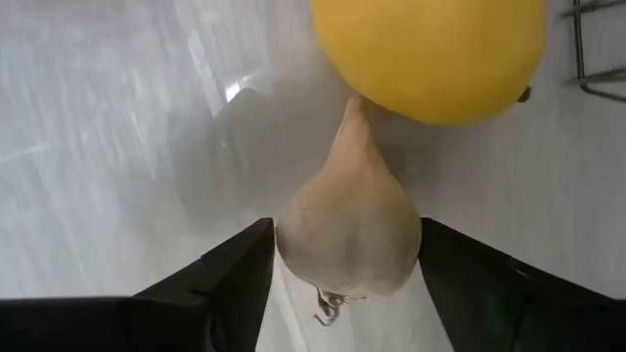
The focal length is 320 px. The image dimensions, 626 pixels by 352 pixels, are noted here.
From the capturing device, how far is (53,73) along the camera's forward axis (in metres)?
0.121

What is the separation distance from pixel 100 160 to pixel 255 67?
0.074 meters

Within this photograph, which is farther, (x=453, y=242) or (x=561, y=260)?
(x=561, y=260)

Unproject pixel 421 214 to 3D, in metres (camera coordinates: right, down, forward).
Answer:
(0.045, 0.015, 0.137)

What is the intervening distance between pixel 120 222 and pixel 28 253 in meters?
0.043

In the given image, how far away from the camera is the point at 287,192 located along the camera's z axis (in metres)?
0.133

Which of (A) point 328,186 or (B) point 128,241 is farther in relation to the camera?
(B) point 128,241

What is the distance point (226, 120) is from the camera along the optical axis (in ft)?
0.416

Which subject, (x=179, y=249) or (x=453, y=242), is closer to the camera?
(x=453, y=242)

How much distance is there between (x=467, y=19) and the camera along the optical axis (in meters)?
0.079

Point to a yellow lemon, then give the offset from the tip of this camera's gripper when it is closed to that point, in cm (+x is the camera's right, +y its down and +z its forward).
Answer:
(429, 54), offset (2.0, -5.2, -2.6)

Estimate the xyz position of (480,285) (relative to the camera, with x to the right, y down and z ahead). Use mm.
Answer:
(37, 24, 70)

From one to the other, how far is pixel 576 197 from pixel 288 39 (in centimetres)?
14.0

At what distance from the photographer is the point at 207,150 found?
12.9cm

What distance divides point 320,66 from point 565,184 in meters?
0.117

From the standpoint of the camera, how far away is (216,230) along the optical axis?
13.5cm

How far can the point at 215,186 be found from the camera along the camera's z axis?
5.17 inches

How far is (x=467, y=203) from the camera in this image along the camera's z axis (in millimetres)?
136

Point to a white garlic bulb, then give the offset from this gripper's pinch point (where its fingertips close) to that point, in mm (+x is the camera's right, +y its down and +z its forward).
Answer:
[348,235], offset (-1, -3, -17)
